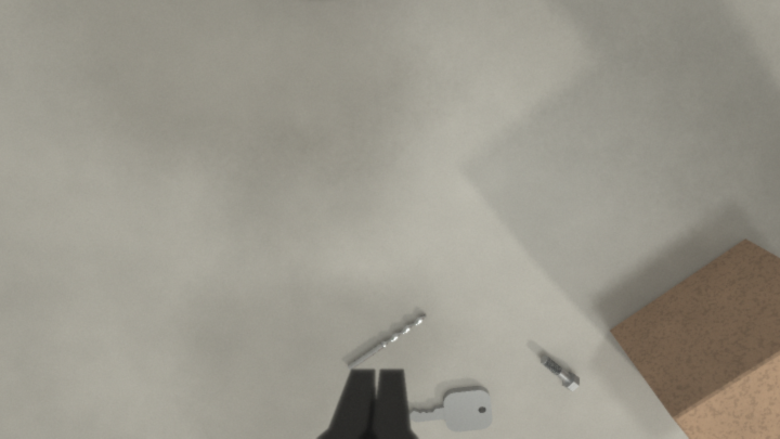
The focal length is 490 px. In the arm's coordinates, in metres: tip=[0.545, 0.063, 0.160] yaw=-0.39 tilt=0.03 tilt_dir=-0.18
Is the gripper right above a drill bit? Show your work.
Drill bit: at (384, 344)
Where the gripper would land: (392, 223)
Offset right in the image: about -0.006 m
Offset up in the image: about -0.063 m
Image right, in the arm's axes = (cos(yaw), sin(yaw)) = (cos(-0.39), sin(-0.39)) = (0.925, -0.380)
Image up, in the arm's axes = (-sin(yaw), cos(yaw)) = (0.380, 0.925)
Move = offset right * image right + offset up * image up = -0.006 * (0.925, -0.380) + (-0.063) * (0.380, 0.925) = (-0.029, -0.056) m
Target = tip + move = (0.545, 0.063) + (-0.029, -0.056) = (0.516, 0.007) m
Length of the move = sqrt((-0.029)^2 + (-0.056)^2) = 0.063 m
Lined up (within 0.02 m)? 0.063 >= 0.02, so no
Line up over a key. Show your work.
Key: at (459, 410)
Where the gripper would land: (392, 223)
Offset right in the image: about 0.033 m
Offset up in the image: about -0.102 m
Image right, in the arm's axes = (cos(yaw), sin(yaw)) = (cos(-0.39), sin(-0.39)) = (0.925, -0.380)
Image up, in the arm's axes = (-sin(yaw), cos(yaw)) = (0.380, 0.925)
Move = offset right * image right + offset up * image up = 0.033 * (0.925, -0.380) + (-0.102) * (0.380, 0.925) = (-0.008, -0.107) m
Target = tip + move = (0.545, 0.063) + (-0.008, -0.107) = (0.537, -0.044) m
Length of the move = sqrt((-0.008)^2 + (-0.107)^2) = 0.107 m
Lined up before the move (within 0.02 m)? 0.107 >= 0.02, so no
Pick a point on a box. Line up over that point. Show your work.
Box: at (755, 351)
Where the gripper would land: (392, 223)
Offset right in the image: about 0.140 m
Offset up in the image: about -0.032 m
Image right, in the arm's axes = (cos(yaw), sin(yaw)) = (cos(-0.39), sin(-0.39)) = (0.925, -0.380)
Image up, in the arm's axes = (-sin(yaw), cos(yaw)) = (0.380, 0.925)
Move = offset right * image right + offset up * image up = 0.140 * (0.925, -0.380) + (-0.032) * (0.380, 0.925) = (0.117, -0.083) m
Target = tip + move = (0.545, 0.063) + (0.117, -0.083) = (0.662, -0.020) m
Length of the move = sqrt(0.117^2 + (-0.083)^2) = 0.143 m
Lined up before the move (within 0.02 m)? 0.143 >= 0.02, so no
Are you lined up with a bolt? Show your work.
Bolt: at (560, 373)
Where the gripper would land: (392, 223)
Offset right in the image: about 0.084 m
Offset up in the image: about -0.078 m
Image right, in the arm's axes = (cos(yaw), sin(yaw)) = (cos(-0.39), sin(-0.39)) = (0.925, -0.380)
Image up, in the arm's axes = (-sin(yaw), cos(yaw)) = (0.380, 0.925)
Move = offset right * image right + offset up * image up = 0.084 * (0.925, -0.380) + (-0.078) * (0.380, 0.925) = (0.048, -0.104) m
Target = tip + move = (0.545, 0.063) + (0.048, -0.104) = (0.593, -0.041) m
Length of the move = sqrt(0.048^2 + (-0.104)^2) = 0.115 m
Lined up (within 0.02 m)? 0.115 >= 0.02, so no
